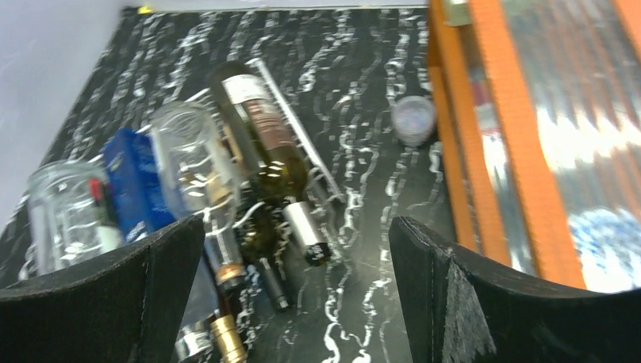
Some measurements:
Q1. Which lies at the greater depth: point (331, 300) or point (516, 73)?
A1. point (331, 300)

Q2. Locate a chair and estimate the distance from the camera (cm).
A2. Not visible.

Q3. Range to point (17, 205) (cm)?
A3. 71.7

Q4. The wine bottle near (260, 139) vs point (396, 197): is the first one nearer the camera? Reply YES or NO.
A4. YES.

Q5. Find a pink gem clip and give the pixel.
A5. Not in this picture.

